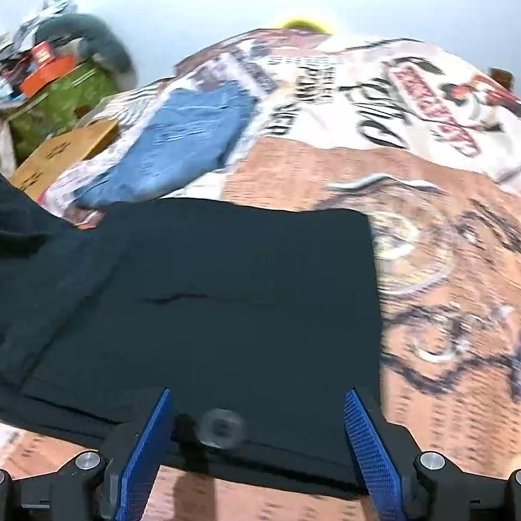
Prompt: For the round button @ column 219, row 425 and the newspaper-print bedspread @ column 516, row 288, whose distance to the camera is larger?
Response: Probably the newspaper-print bedspread.

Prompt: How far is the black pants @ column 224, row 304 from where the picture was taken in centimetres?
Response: About 19.0 cm.

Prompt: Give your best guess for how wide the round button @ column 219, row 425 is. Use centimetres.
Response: Best guess: 2.2 cm.

